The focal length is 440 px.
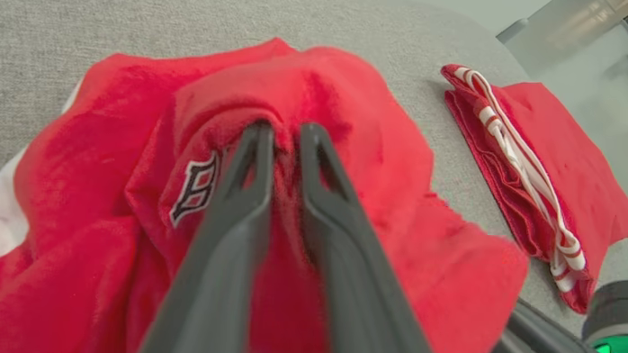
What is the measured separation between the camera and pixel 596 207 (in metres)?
0.374

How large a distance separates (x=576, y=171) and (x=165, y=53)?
1.116 feet

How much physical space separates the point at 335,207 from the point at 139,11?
18.3 centimetres

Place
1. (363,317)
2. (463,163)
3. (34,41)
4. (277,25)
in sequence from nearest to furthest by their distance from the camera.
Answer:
(363,317), (34,41), (277,25), (463,163)

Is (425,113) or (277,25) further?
(425,113)

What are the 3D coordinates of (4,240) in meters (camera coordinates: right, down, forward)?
(-0.098, 0.021, 0.132)

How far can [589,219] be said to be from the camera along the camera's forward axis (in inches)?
14.36

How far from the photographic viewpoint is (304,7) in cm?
30.9

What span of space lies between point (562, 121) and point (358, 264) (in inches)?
16.53

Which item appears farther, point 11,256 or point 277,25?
point 277,25

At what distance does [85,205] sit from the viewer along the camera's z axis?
0.136 m

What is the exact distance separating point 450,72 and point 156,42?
0.224 metres

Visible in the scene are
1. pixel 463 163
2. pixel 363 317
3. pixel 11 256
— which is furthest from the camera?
pixel 463 163

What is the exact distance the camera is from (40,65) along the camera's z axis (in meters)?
0.165

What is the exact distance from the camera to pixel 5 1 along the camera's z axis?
168 mm

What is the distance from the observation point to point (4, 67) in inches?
6.12

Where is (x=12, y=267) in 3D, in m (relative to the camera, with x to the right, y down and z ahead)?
(-0.092, 0.028, 0.129)

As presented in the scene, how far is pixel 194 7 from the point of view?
23.8 centimetres

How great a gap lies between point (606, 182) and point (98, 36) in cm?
42.8

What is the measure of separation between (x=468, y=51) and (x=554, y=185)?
17.6cm

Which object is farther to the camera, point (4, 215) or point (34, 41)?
point (34, 41)

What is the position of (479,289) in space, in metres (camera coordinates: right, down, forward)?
(0.046, 0.031, 0.134)

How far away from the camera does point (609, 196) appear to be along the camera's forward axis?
0.393 m
